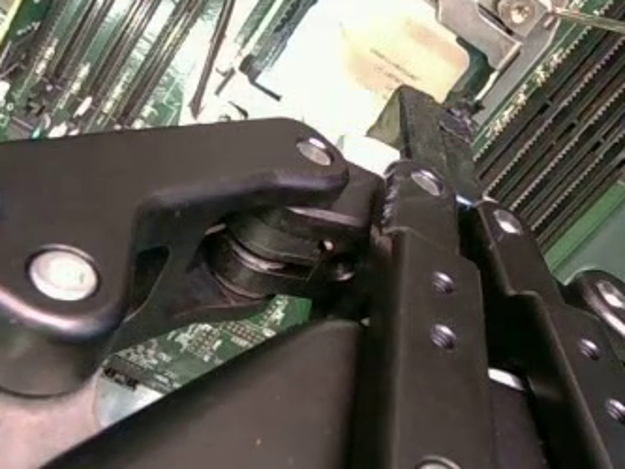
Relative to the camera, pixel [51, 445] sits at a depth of 6.9 centimeters.
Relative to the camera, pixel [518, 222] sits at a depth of 13.1 centimeters.
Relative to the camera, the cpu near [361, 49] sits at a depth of 19.0 centimeters.
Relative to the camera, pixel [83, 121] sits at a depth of 20.9 centimeters.
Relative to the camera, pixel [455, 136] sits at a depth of 15.2 centimeters.
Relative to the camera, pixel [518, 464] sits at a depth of 8.1 centimeters.
